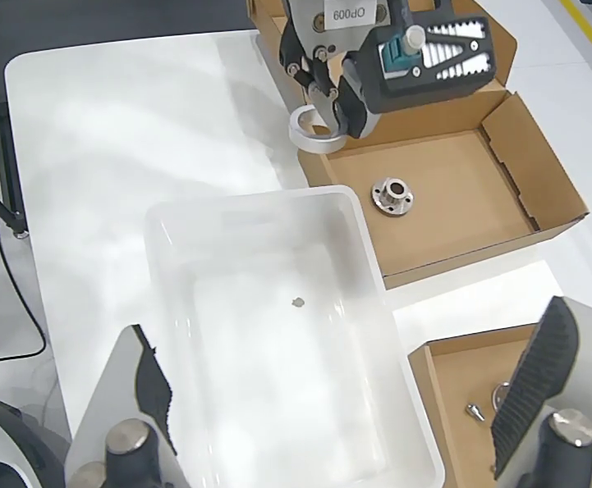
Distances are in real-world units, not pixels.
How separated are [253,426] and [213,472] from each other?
0.163 feet

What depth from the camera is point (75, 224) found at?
44.4cm

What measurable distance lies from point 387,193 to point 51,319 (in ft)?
1.240

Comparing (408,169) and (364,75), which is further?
(408,169)

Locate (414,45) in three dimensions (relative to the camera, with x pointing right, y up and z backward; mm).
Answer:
(55, 94, -190)

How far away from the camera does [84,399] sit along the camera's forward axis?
1.230ft

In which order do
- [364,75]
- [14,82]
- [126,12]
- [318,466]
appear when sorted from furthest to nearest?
[126,12] > [14,82] > [318,466] > [364,75]

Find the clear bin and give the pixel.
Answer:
(256, 202)

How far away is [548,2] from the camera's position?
1.787 m

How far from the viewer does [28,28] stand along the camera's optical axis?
3.045 ft

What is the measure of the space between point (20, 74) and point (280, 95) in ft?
0.982

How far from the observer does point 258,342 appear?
1.349 ft

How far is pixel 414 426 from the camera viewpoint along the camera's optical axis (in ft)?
1.068

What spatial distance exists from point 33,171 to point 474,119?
56.1cm

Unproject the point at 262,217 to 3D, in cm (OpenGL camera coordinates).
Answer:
(-3.6, 2.2, -42.2)

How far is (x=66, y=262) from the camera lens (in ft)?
1.399

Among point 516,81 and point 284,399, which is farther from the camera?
point 516,81

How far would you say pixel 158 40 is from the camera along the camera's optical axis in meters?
0.571
